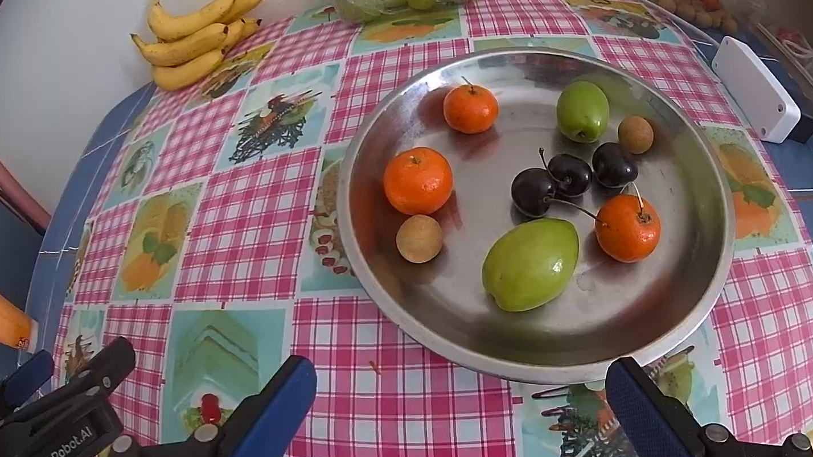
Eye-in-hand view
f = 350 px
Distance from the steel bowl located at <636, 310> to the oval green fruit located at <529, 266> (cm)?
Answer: 7.1 centimeters
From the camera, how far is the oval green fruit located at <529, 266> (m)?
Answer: 0.155 meters
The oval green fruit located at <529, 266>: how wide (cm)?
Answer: 5.3 centimeters
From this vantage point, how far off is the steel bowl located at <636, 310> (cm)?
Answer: 17.1 centimeters
